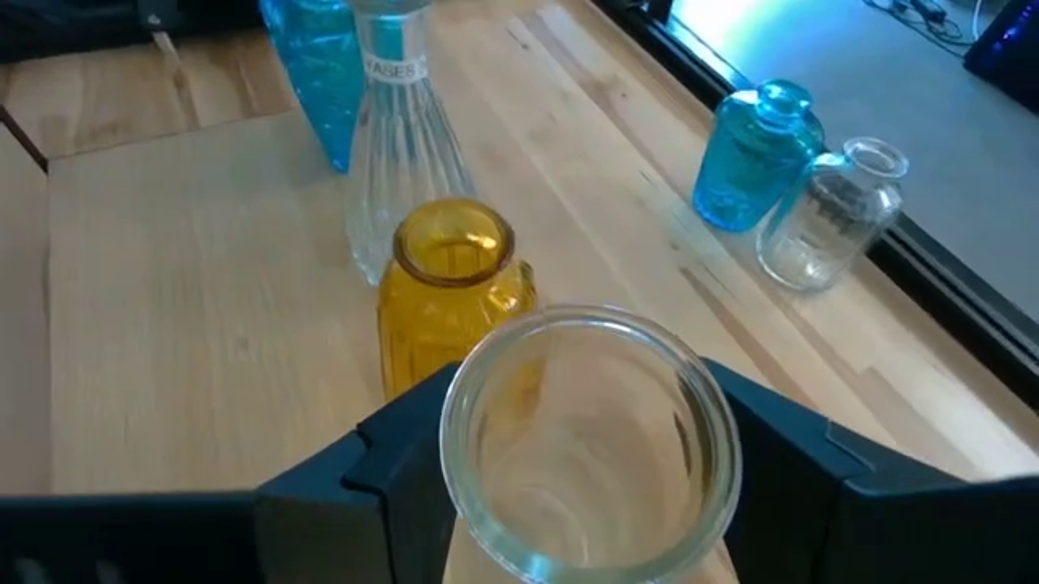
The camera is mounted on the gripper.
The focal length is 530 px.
If the two were slid sideways, each keeping its distance from the camera, until they overlapped in the picture, which of the amber vase @ (456,286) or the blue vase @ (767,138) would be partly hidden?
The blue vase
If the blue vase @ (767,138) were slid straight toward the amber vase @ (456,286), would it move left or right across the image?
Left
Placing cropped thumbnails of the blue vase @ (767,138) and the amber vase @ (456,286) side by side in their original left-to-right order, which would be at the left end, the blue vase @ (767,138) or the amber vase @ (456,286)?
The amber vase
